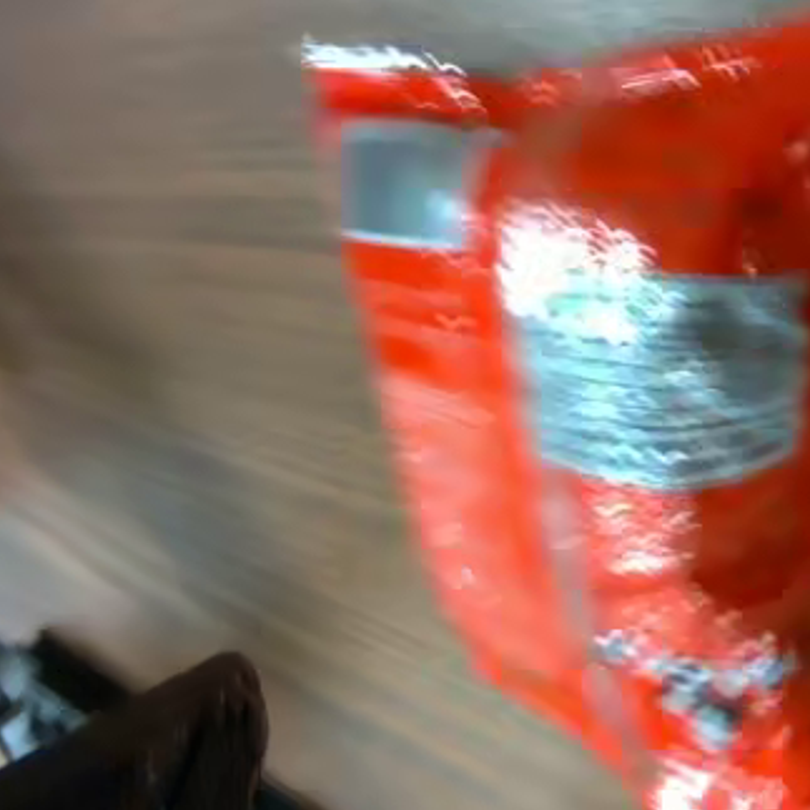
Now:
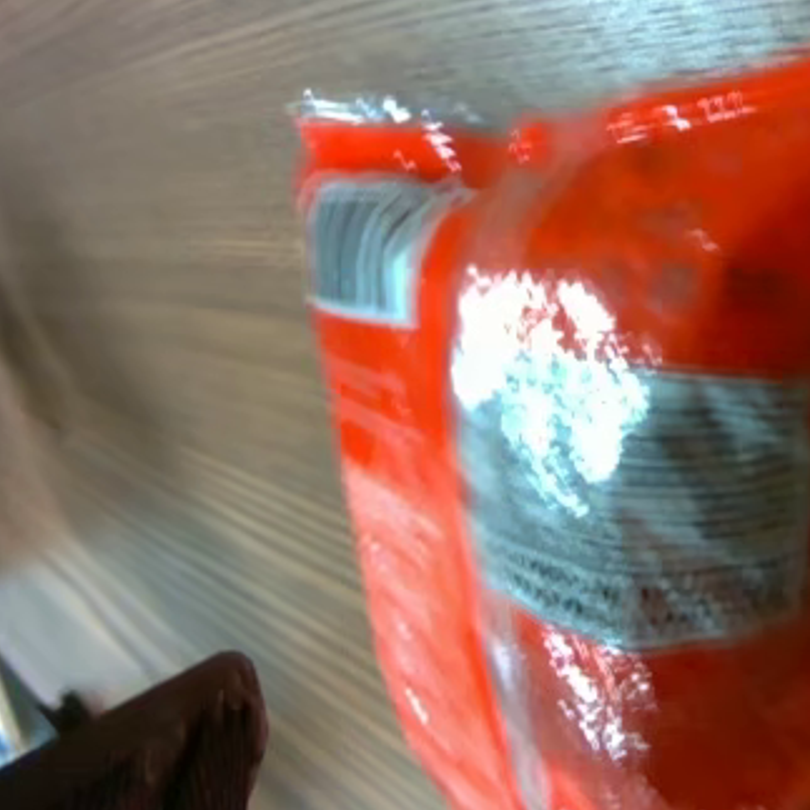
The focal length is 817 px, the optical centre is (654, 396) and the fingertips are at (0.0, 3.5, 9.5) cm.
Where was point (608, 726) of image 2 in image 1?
[651, 549]
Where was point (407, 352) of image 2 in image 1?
[455, 272]
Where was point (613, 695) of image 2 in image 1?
[656, 524]
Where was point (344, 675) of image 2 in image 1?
[359, 577]
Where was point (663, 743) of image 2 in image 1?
[696, 555]
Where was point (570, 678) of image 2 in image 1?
[618, 517]
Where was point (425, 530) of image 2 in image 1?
[473, 421]
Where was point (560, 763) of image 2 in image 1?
[607, 588]
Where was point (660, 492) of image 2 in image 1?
[691, 366]
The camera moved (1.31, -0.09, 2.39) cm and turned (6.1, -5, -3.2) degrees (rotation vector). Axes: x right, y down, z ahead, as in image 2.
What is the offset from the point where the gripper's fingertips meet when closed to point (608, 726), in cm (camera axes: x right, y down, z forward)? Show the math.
In image 1: (651, 549)
Lens distortion: small
With the camera's turn undone = (651, 549) rotated by (-6.1, 5, 3.2) degrees = (712, 643)
Parallax in x = 712 - 608 = 104 px
Pixels from centre = 712 - 654 = 58 px
Depth = (focal length * move right - pixels from centre * move ahead) / parallax = (817 * 1.31 - 58 * 2.39) / 104 = (1070.27 - 138.62) / 104 = 931.65 / 104 = 9.0 cm
Right of the camera = (x - centre x) * depth / focal length = (608 - 654) * 9.0 / 817 = -0.5 cm
Down from the camera = (y - centre y) * depth / focal length = (726 - 396) * 9.0 / 817 = 3.6 cm
Offset = (right, down, depth) - fingertips = (-0.5, 3.6, 9.0) - (0.0, 3.5, 9.5) = (-0.5, 0.1, -0.5) cm
Between the fingers? yes
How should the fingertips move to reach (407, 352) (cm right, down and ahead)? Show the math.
In image 1: (455, 272)
Lens distortion: small
With the camera's turn undone = (455, 272) rotated by (-6.1, 5, 3.2) degrees = (535, 353)
Parallax in x = 535 - 407 = 128 px
Pixels from centre = 535 - 654 = -119 px
Depth = (focal length * move right - pixels from centre * move ahead) / parallax = (817 * 1.31 - (-119) * 2.39) / 128 = (1070.27 - (-284.41)) / 128 = 1354.68 / 128 = 10.6 cm
Right of the camera = (x - centre x) * depth / focal length = (407 - 654) * 10.6 / 817 = -3.2 cm
Down from the camera = (y - centre y) * depth / focal length = (352 - 396) * 10.6 / 817 = -0.6 cm
Offset = (right, down, depth) - fingertips = (-3.2, -0.6, 10.6) - (0.0, 3.5, 9.5) = (-3.2, -4.1, 1.1) cm
Between the fingers? no
